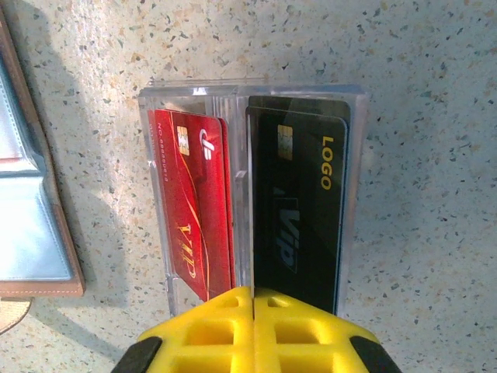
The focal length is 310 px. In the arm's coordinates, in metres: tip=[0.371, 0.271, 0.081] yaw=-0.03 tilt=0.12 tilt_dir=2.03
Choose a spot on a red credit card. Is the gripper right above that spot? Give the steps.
Red credit card: pixel (190, 202)
Where the gripper would land: (256, 268)
Error right in the image ≈ -0.028 m
Error up in the image ≈ 0.018 m
Image right, in the arm's axes = (cos(yaw), sin(yaw)) = (cos(-0.03), sin(-0.03)) = (1.000, -0.030)
Image up, in the arm's axes = (-sin(yaw), cos(yaw)) = (0.030, 1.000)
Move = error right × image right + error up × image up = -0.028 × (1.000, -0.030) + 0.018 × (0.030, 1.000) = (-0.027, 0.019) m
New position = tip + move = (0.371, 0.271) + (-0.027, 0.019) = (0.344, 0.290) m
Distance to move = √((-0.027)² + 0.019²) = 0.033 m
Lined up (within 0.02 m)? 0.033 ≥ 0.02, so no
